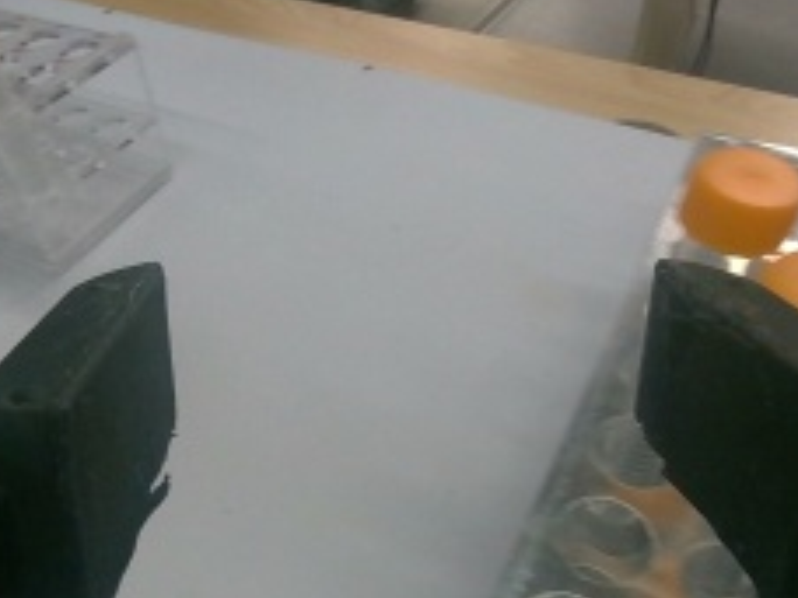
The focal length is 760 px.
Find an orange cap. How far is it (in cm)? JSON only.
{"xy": [743, 204], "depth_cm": 13.5}
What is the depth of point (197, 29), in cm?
48.2
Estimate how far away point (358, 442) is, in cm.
25.9
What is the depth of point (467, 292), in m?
0.306
